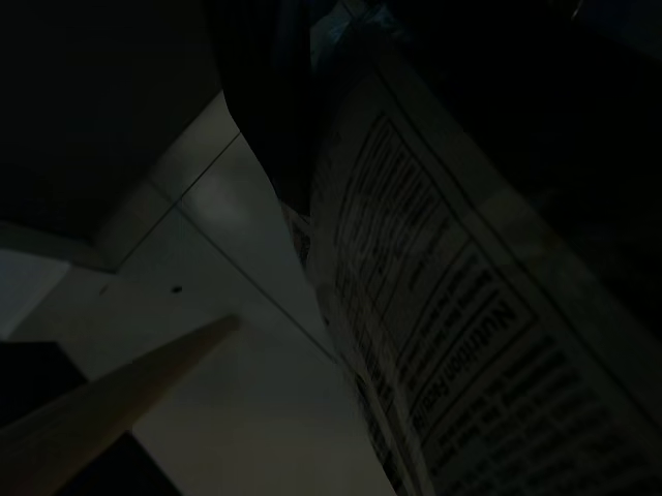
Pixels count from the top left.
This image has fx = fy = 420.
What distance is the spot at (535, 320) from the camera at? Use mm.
~63 millimeters.
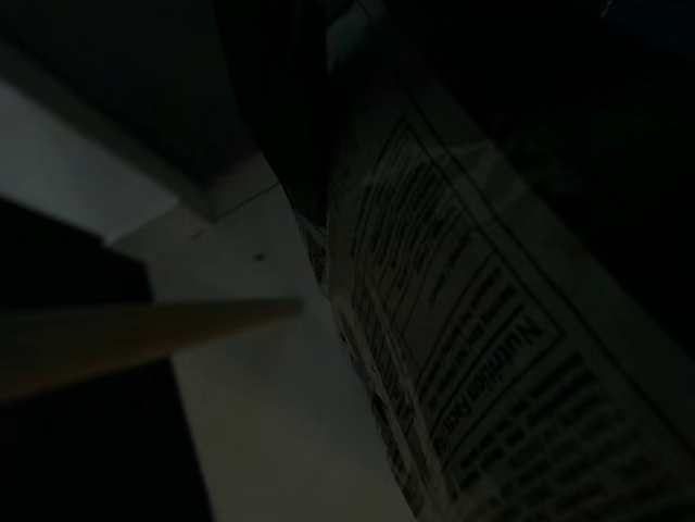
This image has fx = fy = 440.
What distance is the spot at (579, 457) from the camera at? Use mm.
~64 millimeters.
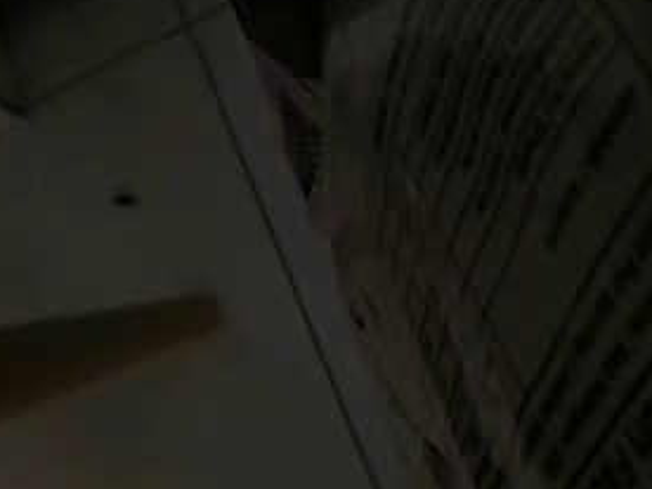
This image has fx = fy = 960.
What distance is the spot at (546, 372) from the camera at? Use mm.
~72 millimeters.
